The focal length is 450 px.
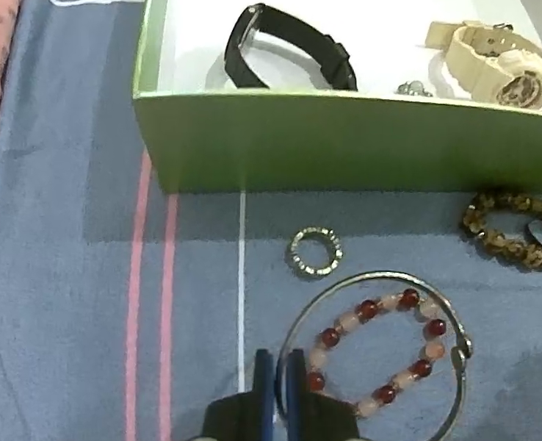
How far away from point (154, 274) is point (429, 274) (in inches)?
4.77

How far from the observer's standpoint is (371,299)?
0.619ft

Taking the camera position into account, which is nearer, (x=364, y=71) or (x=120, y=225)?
(x=120, y=225)

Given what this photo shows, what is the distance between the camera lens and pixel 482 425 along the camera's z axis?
0.561 feet

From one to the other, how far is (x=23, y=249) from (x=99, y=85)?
9.3 cm

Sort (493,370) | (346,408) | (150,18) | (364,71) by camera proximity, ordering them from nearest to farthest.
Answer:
(346,408) → (150,18) → (493,370) → (364,71)

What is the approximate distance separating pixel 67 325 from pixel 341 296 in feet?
0.385

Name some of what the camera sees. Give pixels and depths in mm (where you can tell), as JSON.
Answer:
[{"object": "cream watch", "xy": [496, 63], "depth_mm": 203}, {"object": "thin silver bangle", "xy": [456, 390]}, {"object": "green box", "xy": [349, 147], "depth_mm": 168}, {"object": "black watch", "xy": [283, 45], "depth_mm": 234}, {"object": "brown bead bracelet", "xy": [521, 231]}, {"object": "red-and-pink bead bracelet", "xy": [378, 346]}]

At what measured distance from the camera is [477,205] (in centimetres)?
20.4

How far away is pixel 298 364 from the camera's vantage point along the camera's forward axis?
0.378 feet

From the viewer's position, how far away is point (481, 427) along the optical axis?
17.1 centimetres

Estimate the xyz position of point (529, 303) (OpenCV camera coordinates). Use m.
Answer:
(0.127, 0.039, 0.194)

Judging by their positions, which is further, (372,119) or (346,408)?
(372,119)

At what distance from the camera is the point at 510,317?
0.626 feet

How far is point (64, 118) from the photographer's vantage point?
8.23 inches

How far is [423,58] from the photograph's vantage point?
0.241 m

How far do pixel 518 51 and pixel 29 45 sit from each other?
10.47 inches

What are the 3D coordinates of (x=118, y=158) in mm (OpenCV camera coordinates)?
(-72, -30, 204)
